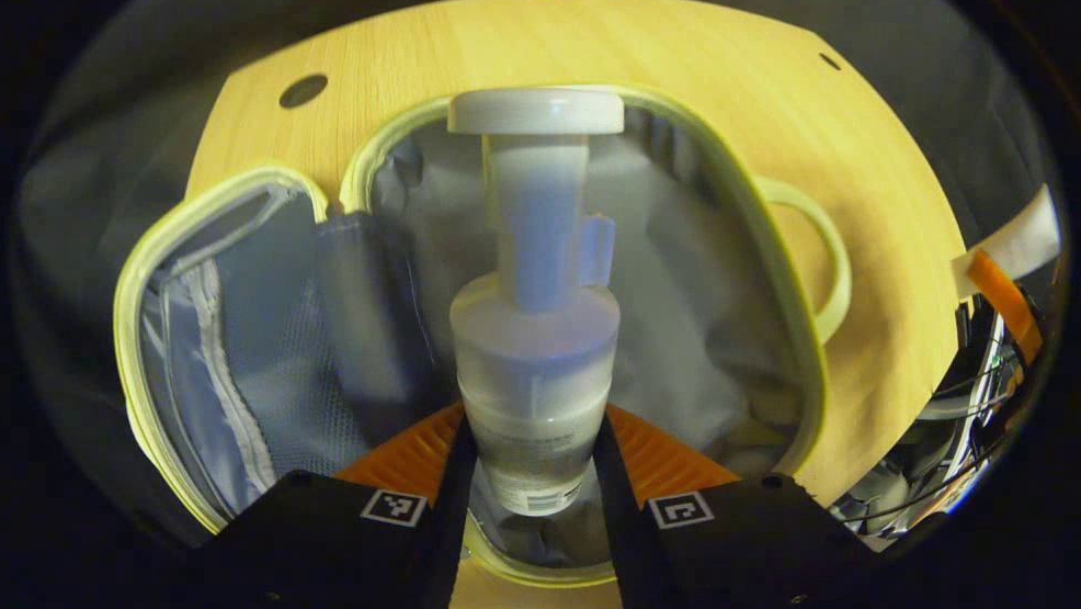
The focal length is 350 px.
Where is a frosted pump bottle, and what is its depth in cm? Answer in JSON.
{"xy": [534, 313], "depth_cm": 8.3}
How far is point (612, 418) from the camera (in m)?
0.119
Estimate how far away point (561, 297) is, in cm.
8.3
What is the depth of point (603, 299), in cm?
9.1
